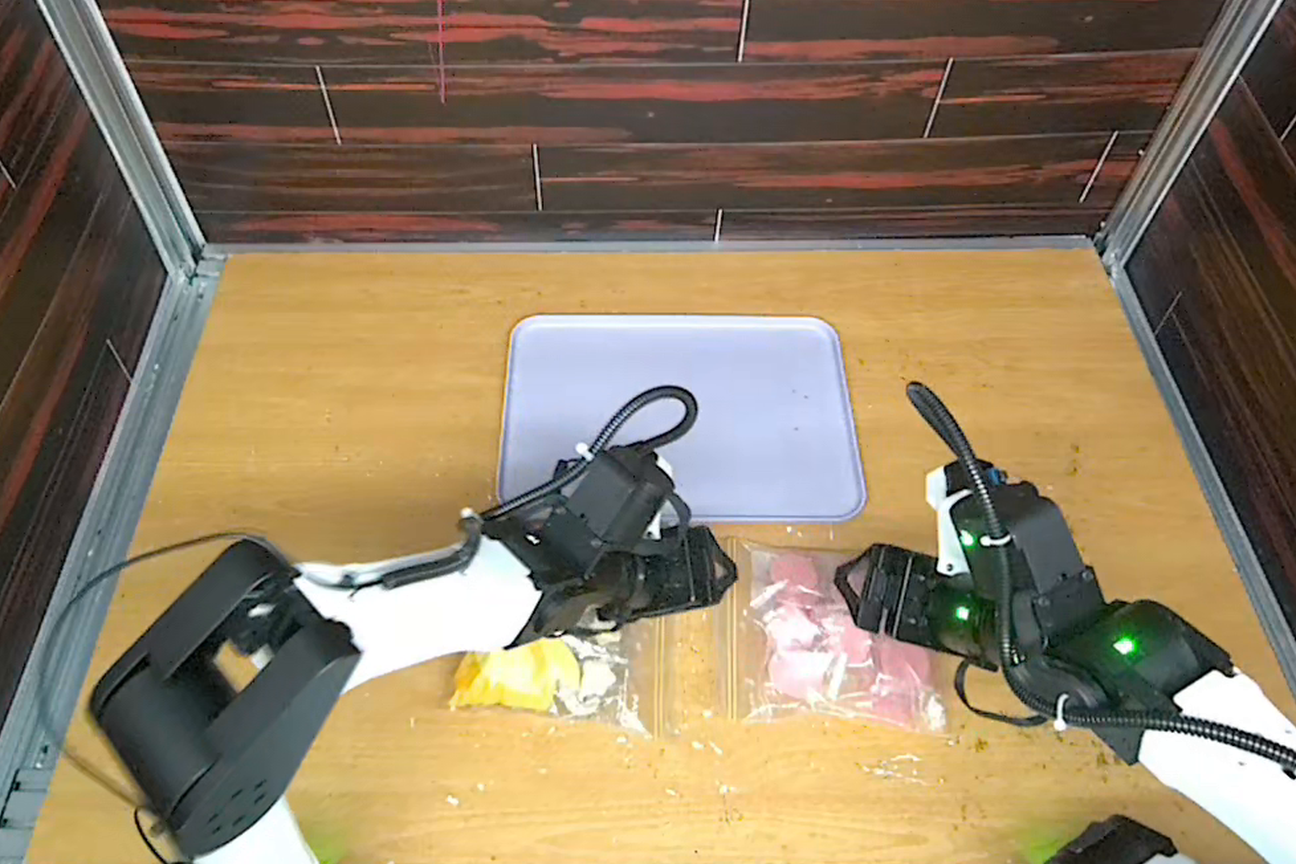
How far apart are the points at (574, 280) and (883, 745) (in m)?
0.613
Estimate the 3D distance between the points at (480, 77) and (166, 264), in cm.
50.2
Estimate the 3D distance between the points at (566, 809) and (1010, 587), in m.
0.423
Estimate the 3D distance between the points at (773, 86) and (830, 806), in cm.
71.1
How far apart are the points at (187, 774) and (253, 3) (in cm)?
77.2
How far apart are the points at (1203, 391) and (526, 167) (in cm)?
80.0
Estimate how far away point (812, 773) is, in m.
0.834
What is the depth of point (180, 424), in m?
1.055
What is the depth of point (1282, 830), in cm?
48.5
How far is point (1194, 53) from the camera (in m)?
1.048
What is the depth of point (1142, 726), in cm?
53.3
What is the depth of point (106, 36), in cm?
101.8
